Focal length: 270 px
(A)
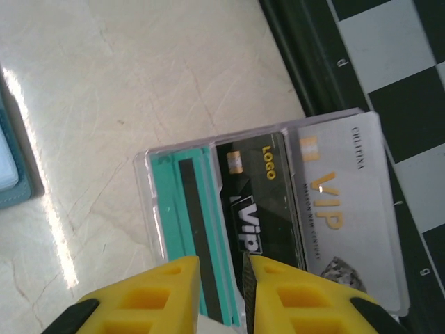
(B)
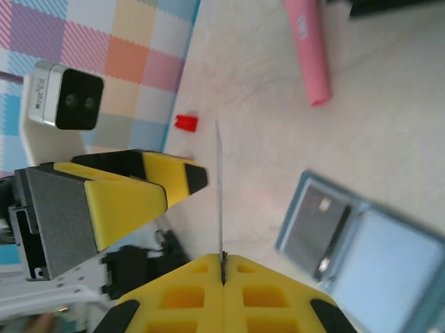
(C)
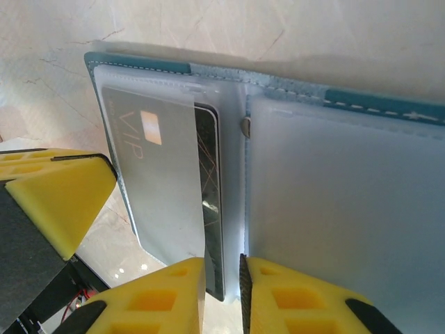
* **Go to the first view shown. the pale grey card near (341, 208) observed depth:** 12.4 centimetres.
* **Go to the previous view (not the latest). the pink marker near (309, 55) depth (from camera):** 29.1 centimetres.
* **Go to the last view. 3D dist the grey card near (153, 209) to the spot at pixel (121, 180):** 2.2 centimetres.
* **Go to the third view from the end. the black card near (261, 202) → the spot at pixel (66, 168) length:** 12.8 centimetres.
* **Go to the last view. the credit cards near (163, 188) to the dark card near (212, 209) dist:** 2.4 centimetres.
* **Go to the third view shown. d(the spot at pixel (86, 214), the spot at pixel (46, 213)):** 1.6 centimetres.
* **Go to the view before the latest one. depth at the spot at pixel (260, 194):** 37.5 centimetres.
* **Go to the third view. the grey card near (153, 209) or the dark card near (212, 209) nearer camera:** The dark card.
